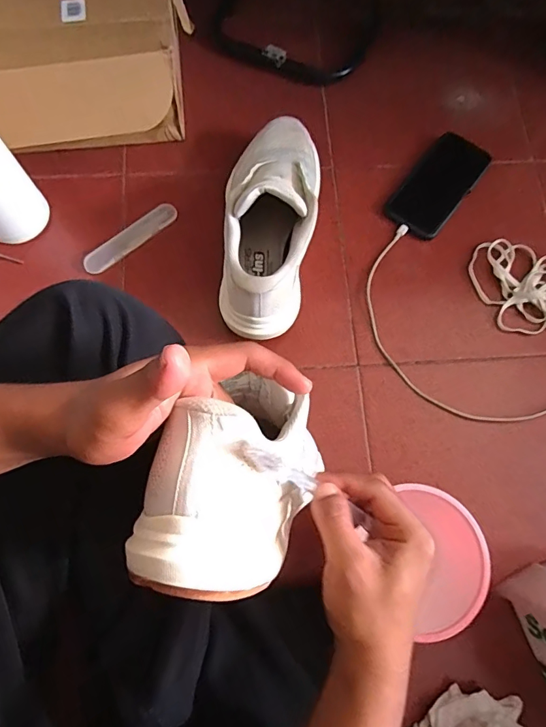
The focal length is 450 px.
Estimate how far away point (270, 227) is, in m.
0.49
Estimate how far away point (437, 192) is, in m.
0.63
